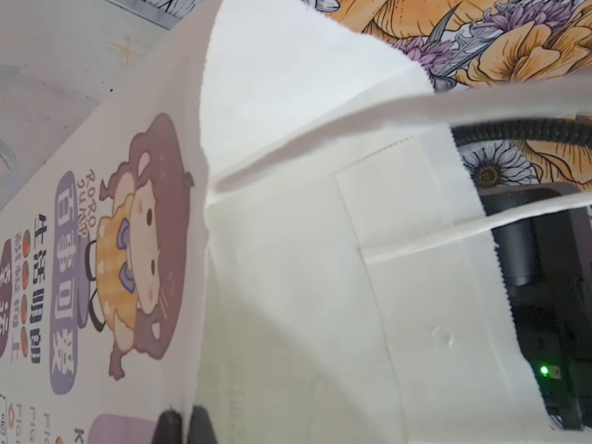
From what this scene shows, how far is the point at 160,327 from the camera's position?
0.10 m

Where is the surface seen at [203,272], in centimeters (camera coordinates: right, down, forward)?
(-2.1, 1.0, 9.2)

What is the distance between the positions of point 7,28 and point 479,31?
580mm

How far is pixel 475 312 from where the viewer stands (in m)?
0.23

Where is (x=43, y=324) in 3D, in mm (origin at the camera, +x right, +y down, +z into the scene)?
(-115, 45, 175)

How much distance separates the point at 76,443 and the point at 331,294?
14.2 centimetres

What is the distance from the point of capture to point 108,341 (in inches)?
5.02

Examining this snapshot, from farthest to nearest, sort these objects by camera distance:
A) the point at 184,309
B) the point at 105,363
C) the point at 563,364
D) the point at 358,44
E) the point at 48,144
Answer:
the point at 48,144, the point at 563,364, the point at 358,44, the point at 105,363, the point at 184,309

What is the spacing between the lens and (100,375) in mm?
130

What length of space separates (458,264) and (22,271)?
8.85 inches

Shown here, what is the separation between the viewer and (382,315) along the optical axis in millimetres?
239

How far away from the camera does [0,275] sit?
9.55 inches

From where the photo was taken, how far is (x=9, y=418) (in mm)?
210

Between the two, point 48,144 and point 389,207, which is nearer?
point 389,207

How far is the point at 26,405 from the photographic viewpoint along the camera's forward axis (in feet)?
0.61

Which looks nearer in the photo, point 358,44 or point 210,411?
point 358,44

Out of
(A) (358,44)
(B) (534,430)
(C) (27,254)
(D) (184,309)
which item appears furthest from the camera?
(B) (534,430)

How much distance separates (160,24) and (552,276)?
44.2 centimetres

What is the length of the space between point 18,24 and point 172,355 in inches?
14.98

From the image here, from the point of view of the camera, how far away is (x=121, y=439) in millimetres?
117

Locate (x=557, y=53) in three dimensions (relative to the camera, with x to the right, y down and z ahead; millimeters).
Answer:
(350, -225, 699)

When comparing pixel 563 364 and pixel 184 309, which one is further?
pixel 563 364

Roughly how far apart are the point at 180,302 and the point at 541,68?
76.8 cm
